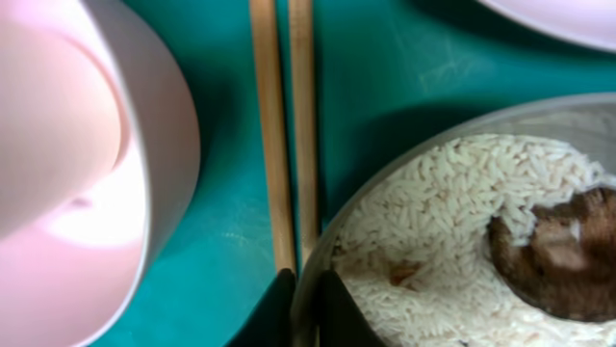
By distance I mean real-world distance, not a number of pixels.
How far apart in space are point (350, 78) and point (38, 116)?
0.086 m

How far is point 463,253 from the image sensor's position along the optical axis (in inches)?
3.86

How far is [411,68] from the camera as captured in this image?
95mm

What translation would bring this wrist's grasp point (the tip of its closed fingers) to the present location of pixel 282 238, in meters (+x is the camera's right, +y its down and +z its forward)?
(-0.008, -0.011, 0.018)

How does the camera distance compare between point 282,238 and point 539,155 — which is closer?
point 539,155

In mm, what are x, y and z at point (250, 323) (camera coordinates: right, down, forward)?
(-11, 31, 63)

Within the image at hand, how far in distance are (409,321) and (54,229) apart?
143mm

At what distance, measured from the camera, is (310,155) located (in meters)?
0.104

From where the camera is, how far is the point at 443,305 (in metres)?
0.102

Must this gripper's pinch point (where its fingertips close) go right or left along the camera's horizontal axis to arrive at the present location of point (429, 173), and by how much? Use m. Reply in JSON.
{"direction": "right", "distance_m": 0.038}

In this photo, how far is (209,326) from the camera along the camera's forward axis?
137 millimetres

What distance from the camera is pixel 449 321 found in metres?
0.102

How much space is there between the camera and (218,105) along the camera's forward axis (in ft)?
0.353

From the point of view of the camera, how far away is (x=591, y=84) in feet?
0.289

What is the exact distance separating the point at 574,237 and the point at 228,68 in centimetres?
11.7

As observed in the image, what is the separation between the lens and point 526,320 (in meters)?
0.097

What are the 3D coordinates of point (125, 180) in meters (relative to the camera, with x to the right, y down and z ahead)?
(-0.068, 0.003, 0.118)

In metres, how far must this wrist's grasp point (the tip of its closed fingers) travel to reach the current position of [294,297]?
0.010

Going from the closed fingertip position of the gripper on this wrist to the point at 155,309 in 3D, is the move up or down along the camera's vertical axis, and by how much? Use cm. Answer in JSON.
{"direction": "down", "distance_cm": 2.7}

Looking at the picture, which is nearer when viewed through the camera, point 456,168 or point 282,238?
point 456,168

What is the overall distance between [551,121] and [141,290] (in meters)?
0.164

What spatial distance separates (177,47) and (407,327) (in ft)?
0.397

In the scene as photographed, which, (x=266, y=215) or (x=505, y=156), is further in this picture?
(x=266, y=215)

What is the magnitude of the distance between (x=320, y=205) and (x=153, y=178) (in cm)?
5.7

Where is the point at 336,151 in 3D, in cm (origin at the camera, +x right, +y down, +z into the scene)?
(1.0, -0.7, 10.4)
